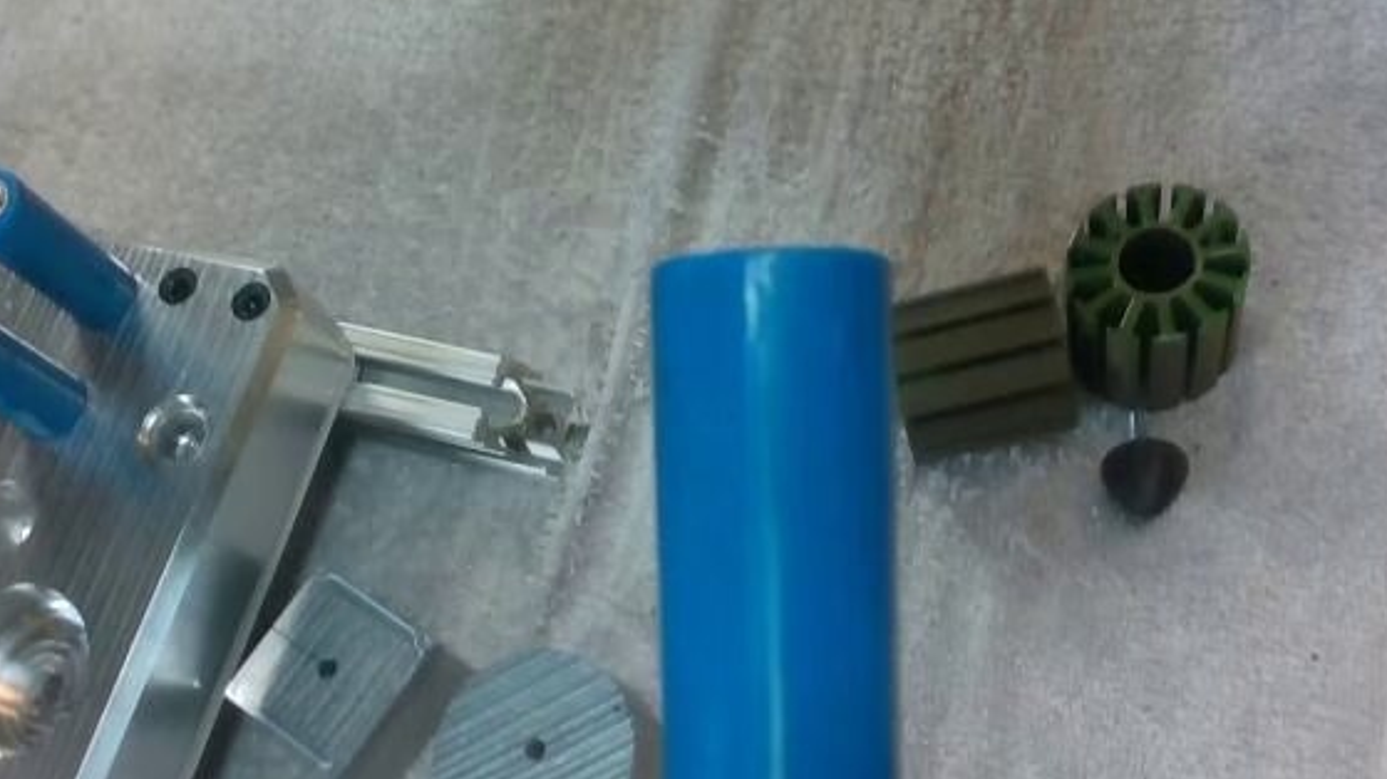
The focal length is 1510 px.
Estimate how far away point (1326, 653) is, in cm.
34.3
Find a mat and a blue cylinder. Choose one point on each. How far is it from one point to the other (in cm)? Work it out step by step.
Mat: at (1137, 21), depth ≈ 40.9 cm
Blue cylinder: at (777, 616), depth ≈ 9.0 cm
Offset in the image plane ≈ 17.3 cm
Depth offset = 40.9 − 9.0 = 31.9 cm
Distance = √(offset in the image plane² + depth offset²) = √(17.3² + 31.9²) = 36.3 cm
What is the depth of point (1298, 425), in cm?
36.2
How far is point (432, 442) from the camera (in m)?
0.411
